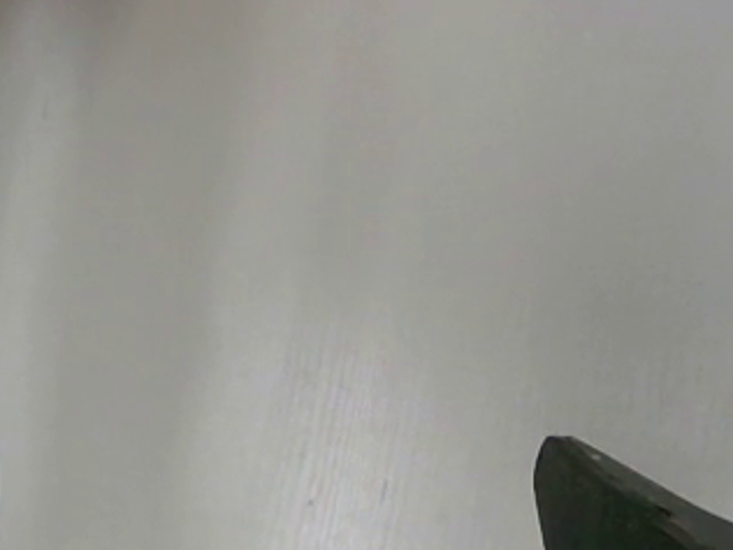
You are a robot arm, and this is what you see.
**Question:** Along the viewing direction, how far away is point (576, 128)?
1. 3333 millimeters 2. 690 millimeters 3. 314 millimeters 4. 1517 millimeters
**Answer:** 3

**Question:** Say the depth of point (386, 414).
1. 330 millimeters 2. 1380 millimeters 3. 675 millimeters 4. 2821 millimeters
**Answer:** 1

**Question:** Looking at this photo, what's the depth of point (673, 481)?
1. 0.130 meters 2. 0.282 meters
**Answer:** 2

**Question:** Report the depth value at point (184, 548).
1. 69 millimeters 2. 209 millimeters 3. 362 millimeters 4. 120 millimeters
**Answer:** 3

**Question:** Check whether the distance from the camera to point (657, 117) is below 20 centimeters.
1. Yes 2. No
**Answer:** 2

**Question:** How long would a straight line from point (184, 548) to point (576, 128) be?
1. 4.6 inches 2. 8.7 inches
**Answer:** 2

